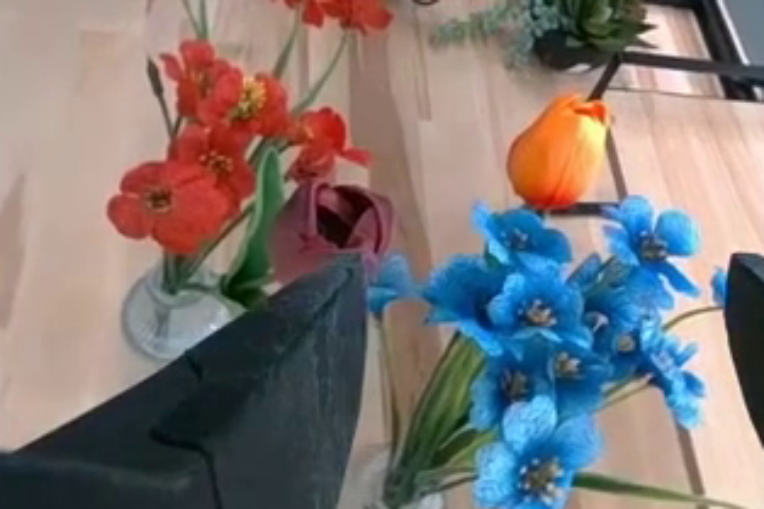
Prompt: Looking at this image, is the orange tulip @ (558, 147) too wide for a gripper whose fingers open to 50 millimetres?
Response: No

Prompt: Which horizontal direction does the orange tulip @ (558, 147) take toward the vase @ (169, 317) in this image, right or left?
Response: Left

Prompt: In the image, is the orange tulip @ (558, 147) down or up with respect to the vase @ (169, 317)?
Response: Up

